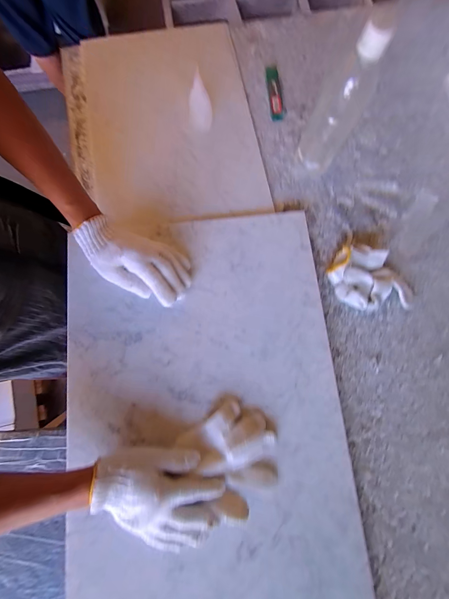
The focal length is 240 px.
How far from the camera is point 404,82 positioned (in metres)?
0.49

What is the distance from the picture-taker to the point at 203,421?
34.4 cm

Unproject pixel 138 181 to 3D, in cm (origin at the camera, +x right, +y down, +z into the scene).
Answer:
(-15.6, -21.4, 43.4)

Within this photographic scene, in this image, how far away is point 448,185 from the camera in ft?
1.49

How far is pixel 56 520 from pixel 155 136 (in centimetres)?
76.8

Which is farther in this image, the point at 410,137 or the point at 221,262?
the point at 410,137

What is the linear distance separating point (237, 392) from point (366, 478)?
23.3 cm

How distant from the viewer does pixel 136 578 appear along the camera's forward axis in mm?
311

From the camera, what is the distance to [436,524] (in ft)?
1.16

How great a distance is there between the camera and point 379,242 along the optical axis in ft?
1.41

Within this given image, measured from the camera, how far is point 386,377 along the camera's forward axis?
38.8 cm

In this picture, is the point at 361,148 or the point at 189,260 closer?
the point at 189,260

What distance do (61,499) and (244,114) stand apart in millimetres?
653

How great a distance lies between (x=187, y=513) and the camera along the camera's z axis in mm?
306

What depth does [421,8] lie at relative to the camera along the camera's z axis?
576mm

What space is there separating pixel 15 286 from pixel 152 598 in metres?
0.47

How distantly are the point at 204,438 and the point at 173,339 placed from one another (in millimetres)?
146

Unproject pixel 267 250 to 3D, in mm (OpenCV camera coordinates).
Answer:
(72, -81, 397)

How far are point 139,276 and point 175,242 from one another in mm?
93

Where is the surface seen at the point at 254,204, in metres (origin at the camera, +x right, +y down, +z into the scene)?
(0.054, -0.168, 0.423)

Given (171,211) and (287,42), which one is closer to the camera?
(171,211)

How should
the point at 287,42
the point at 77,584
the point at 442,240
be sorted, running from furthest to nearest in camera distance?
the point at 287,42 > the point at 442,240 > the point at 77,584

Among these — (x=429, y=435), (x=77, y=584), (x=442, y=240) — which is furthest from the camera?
(x=442, y=240)
